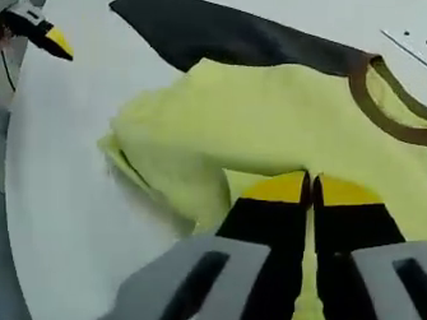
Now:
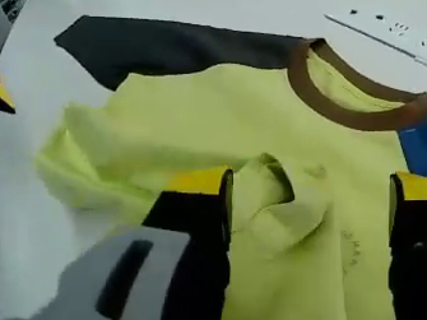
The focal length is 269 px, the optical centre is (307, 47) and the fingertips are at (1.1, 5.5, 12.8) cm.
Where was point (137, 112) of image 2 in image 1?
[209, 99]
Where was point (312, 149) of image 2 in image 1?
[365, 152]
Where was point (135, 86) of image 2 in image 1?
[208, 72]
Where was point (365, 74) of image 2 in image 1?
[412, 94]
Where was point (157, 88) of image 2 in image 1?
[230, 78]
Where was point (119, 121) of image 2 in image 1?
[190, 106]
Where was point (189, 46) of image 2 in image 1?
[256, 39]
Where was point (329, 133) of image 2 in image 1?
[379, 140]
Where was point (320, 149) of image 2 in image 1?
[370, 153]
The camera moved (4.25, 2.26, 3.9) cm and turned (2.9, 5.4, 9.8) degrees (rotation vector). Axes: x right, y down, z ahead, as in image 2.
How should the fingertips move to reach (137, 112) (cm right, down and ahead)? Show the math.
Match in image 1: (209, 99)
Lens distortion: too large to triangulate
Depth by eye ≈ 20.3 cm
Right of the camera ≈ -15.4 cm
Down from the camera ≈ 5.9 cm
Offset = (right, down, depth) − fingertips = (-15.4, 5.9, 20.3) − (1.1, 5.5, 12.8) = (-16.5, 0.4, 7.5) cm
Between the fingers? no
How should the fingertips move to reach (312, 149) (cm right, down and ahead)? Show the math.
Match in image 1: (365, 152)
Lens distortion: too large to triangulate
Depth by eye ≈ 18.4 cm
Right of the camera ≈ 0.4 cm
Down from the camera ≈ 7.4 cm
Offset = (right, down, depth) − fingertips = (0.4, 7.4, 18.4) − (1.1, 5.5, 12.8) = (-0.7, 1.9, 5.6) cm
Between the fingers? no
